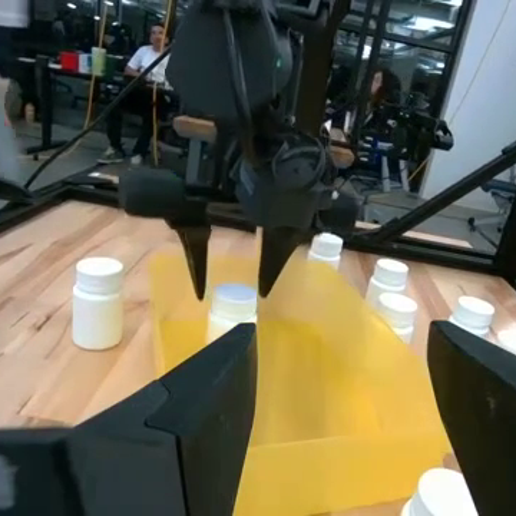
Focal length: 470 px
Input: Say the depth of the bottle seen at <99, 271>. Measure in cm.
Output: approximately 36.8 cm
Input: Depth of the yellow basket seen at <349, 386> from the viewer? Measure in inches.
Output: approximately 16.2 in
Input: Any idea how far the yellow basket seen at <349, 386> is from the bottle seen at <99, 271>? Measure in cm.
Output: approximately 23.1 cm
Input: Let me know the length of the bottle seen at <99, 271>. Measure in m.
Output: approximately 0.078 m
